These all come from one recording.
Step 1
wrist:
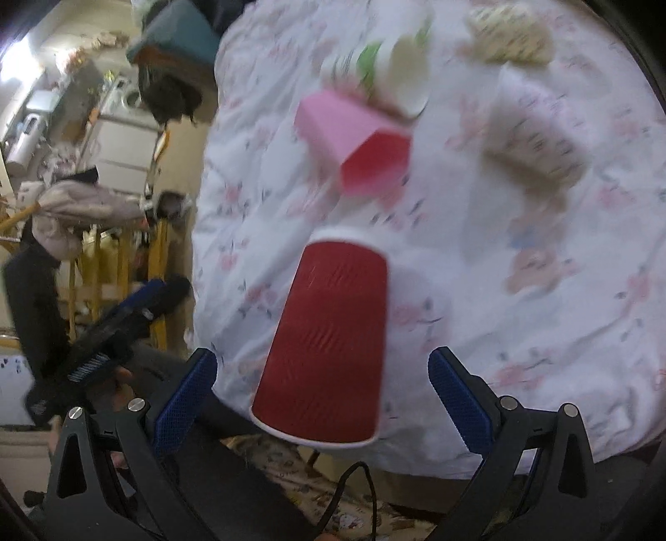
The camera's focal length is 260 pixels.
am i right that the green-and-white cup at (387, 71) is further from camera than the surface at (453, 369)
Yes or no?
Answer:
Yes.
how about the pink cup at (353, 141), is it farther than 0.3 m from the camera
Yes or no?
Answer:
No.
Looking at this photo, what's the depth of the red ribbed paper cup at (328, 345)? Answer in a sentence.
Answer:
Seen from the camera, the red ribbed paper cup at (328, 345) lies at a depth of 0.135 m.
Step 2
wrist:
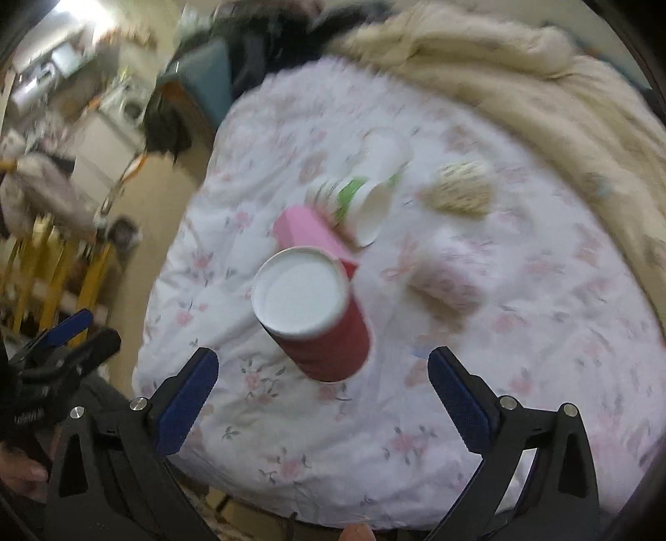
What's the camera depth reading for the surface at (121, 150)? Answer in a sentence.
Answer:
Measured from the camera, the surface at (121, 150) is 1.715 m away.
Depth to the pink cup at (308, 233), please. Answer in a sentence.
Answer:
The picture puts the pink cup at (308, 233) at a depth of 0.255 m.
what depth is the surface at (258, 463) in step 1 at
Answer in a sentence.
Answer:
Judging by eye, the surface at (258, 463) in step 1 is 0.315 m from the camera.
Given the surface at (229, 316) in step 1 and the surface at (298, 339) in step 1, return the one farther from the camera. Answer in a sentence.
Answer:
Of the surface at (229, 316) in step 1 and the surface at (298, 339) in step 1, the one sitting further away is the surface at (229, 316) in step 1.
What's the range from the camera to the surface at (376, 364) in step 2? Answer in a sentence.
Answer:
From the lens, the surface at (376, 364) in step 2 is about 0.235 m away.
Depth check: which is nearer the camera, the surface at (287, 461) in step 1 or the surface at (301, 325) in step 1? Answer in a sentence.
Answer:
Comparing the surface at (287, 461) in step 1 with the surface at (301, 325) in step 1, the nearer to the camera is the surface at (301, 325) in step 1.
